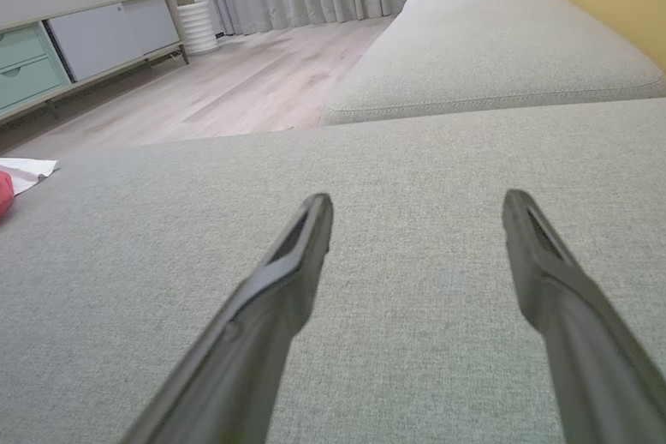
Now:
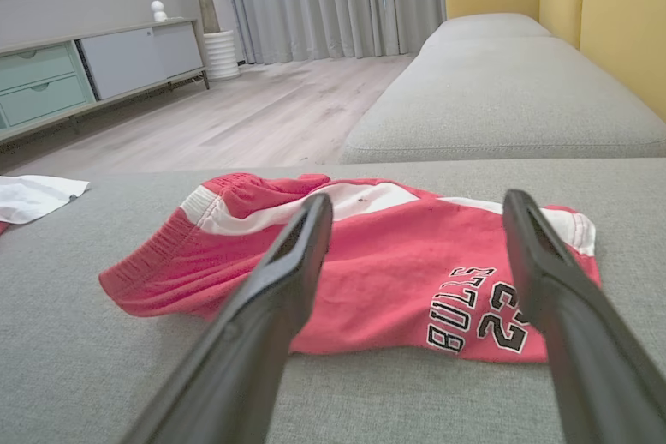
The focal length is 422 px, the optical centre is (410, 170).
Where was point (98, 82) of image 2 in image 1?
[72, 64]
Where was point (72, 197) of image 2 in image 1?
[40, 177]
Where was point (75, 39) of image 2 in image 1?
[43, 20]
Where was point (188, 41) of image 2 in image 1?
[162, 15]
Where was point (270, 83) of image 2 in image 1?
[251, 54]
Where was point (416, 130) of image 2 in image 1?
[399, 87]
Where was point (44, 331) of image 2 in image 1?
[9, 315]
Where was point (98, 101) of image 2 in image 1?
[73, 83]
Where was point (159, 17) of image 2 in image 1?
out of view
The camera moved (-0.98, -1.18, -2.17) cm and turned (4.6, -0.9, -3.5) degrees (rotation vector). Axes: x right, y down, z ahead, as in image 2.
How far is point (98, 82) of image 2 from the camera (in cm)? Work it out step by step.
Match in image 1: (72, 64)
Lens distortion: too large to triangulate
Estimated depth ≈ 216.3 cm
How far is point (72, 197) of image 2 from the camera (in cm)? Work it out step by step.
Match in image 1: (40, 177)
Lens distortion: too large to triangulate
Estimated depth ≈ 49.2 cm
